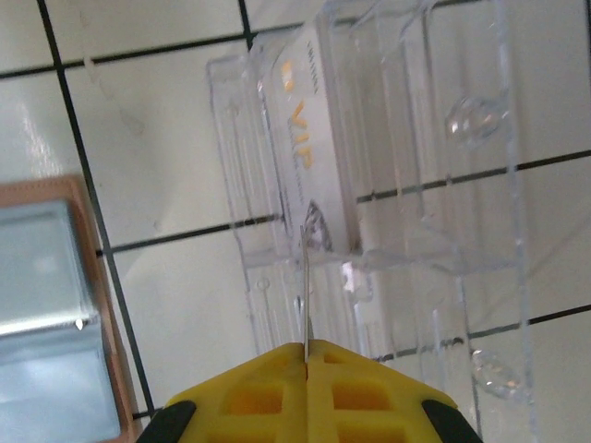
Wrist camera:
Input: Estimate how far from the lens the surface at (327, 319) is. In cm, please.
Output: 21.8 cm
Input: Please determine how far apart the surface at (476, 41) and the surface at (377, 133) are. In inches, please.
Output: 3.1 in
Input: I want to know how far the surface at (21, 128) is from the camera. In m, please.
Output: 0.189 m
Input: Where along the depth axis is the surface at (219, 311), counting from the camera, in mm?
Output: 212 mm
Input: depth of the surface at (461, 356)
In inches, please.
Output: 9.1 in
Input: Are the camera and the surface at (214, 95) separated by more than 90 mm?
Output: Yes
